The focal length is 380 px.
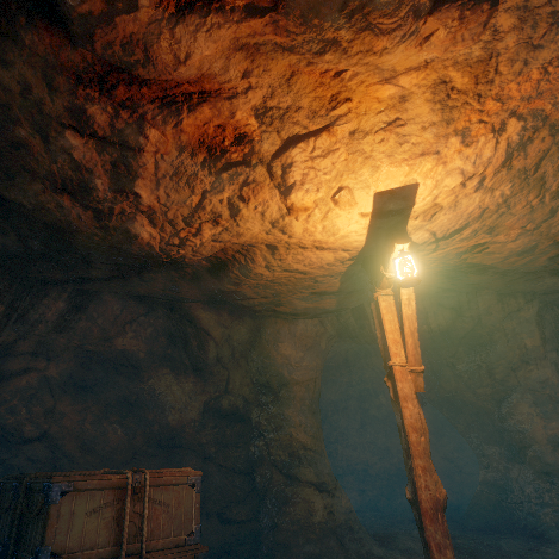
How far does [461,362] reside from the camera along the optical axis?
10.9m

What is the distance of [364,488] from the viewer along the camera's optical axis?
1633cm

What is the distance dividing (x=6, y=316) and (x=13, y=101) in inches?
184

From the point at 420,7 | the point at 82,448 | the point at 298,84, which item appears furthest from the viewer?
the point at 82,448

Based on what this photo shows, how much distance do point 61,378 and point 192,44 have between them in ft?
25.1

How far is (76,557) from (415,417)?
165 inches

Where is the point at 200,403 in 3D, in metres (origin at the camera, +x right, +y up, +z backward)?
(-1.95, -3.00, -9.19)

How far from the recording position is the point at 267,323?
30.5ft

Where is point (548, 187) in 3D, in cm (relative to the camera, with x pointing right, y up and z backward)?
(365, 127, -558)

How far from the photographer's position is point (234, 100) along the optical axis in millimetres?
3675

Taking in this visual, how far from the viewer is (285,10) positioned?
9.12 ft

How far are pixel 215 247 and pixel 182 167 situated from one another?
133cm

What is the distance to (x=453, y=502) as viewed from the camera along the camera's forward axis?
16.1 metres

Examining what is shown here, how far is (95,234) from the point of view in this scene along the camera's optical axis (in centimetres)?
481

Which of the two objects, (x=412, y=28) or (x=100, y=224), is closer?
(x=412, y=28)

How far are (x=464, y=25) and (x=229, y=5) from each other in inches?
79.9

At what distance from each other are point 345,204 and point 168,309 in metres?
5.32

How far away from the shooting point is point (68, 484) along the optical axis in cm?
411

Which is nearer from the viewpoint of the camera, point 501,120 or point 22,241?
point 501,120

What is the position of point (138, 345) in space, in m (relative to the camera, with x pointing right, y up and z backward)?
(-3.32, -1.53, -8.66)

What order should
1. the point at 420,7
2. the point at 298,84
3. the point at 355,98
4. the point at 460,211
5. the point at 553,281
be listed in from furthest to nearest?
the point at 553,281
the point at 460,211
the point at 355,98
the point at 298,84
the point at 420,7

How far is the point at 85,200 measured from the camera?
437 cm

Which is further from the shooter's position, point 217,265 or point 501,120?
point 217,265
